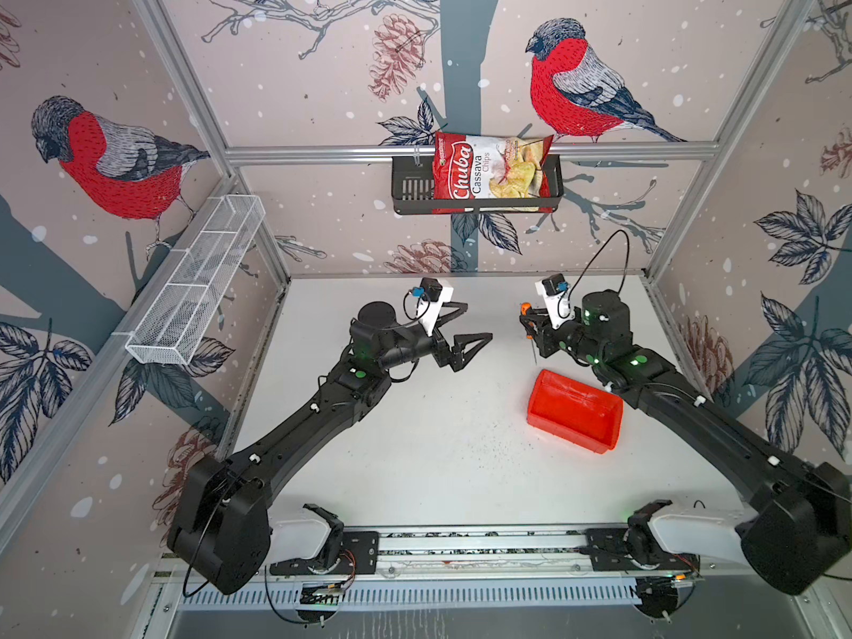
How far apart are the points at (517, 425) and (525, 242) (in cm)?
56.5
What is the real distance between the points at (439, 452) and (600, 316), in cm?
49.4
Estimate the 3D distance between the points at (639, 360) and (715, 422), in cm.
12.3
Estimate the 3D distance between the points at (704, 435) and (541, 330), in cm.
28.1
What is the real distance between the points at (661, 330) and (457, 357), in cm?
75.8
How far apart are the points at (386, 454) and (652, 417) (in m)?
0.566
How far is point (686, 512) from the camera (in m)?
0.604
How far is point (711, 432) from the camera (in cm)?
47.7
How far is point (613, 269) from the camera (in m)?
1.282
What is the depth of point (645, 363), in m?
0.571
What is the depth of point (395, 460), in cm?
89.0
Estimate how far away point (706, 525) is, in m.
0.538
